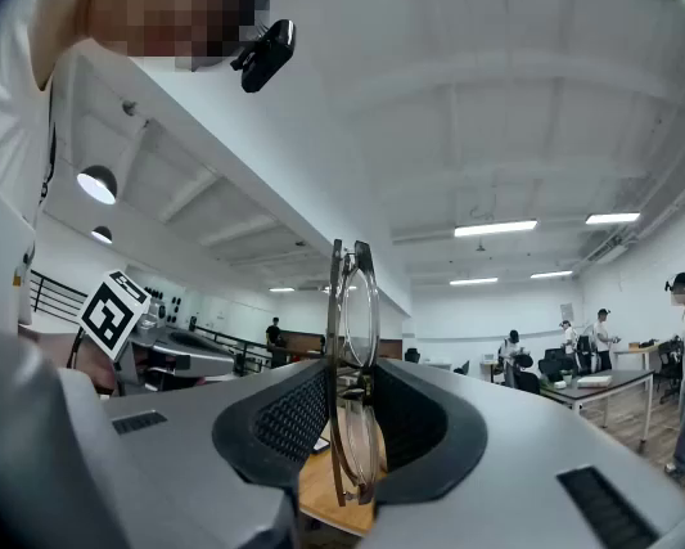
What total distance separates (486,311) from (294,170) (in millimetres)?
6345

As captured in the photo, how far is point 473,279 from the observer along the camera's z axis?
4.410 metres

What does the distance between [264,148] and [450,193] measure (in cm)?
293.3

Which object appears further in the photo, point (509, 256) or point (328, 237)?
point (509, 256)

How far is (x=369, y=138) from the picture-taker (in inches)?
87.22

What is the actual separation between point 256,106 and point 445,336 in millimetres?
6669

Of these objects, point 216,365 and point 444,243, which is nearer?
point 216,365

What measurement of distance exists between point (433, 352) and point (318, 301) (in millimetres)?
4059

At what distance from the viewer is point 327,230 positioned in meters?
1.802

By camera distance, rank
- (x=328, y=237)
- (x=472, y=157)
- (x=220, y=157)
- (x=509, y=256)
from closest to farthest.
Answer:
(x=220, y=157)
(x=328, y=237)
(x=472, y=157)
(x=509, y=256)

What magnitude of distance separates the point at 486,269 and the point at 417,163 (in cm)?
403.2

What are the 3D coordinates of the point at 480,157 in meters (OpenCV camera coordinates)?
(1.905, -1.630, 2.060)

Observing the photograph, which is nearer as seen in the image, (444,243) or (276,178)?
(276,178)

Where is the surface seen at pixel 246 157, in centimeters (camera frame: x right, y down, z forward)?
(-61.3, -71.5, 103.7)

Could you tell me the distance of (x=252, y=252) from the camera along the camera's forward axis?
5.954 metres

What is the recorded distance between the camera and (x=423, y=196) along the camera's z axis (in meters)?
3.010

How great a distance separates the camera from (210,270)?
6.130 metres

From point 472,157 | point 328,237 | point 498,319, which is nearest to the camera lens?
point 328,237

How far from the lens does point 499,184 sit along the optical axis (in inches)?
92.66

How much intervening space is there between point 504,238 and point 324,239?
13.772 ft

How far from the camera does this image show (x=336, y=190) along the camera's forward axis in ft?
6.574

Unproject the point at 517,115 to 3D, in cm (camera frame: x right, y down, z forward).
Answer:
(205.7, -189.5, 135.2)

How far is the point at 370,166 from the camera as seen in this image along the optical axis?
265.0 centimetres
